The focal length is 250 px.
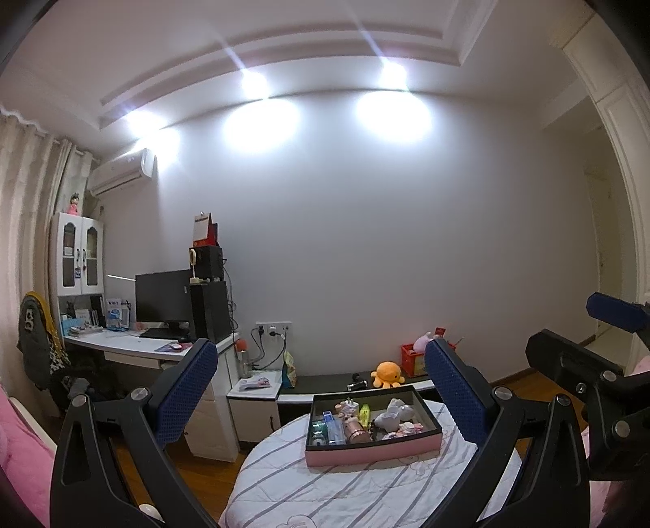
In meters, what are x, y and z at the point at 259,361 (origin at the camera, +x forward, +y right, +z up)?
(1.574, -0.400, -0.638)

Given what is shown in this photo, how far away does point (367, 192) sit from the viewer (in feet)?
5.274

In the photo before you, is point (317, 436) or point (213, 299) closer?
point (317, 436)

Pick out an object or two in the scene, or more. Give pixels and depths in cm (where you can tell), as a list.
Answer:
- white desk (134, 349): 109.6 cm
- red crate (414, 360): 134.7 cm
- low cabinet (260, 390): 128.0 cm
- striped white cloth (325, 492)
- orange plush (388, 375): 127.0 cm
- pink-gold tube (356, 431): 43.5 cm

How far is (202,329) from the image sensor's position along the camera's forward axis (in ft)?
4.194

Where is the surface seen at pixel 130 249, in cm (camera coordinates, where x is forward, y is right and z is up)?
(167.6, -159.4, 15.2)

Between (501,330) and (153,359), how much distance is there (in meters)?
2.362

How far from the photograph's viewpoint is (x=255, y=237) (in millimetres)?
1622

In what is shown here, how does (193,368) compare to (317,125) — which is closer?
(193,368)

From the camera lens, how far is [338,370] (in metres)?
1.566

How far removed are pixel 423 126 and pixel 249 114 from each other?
138.2 cm

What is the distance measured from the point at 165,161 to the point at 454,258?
7.890 ft

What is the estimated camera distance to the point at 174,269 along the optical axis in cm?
164.3

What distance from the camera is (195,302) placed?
4.190 feet

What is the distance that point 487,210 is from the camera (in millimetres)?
1572

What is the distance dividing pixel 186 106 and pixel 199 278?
1.480 m

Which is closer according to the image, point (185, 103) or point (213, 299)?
point (213, 299)

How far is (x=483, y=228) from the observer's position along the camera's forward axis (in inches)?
61.70
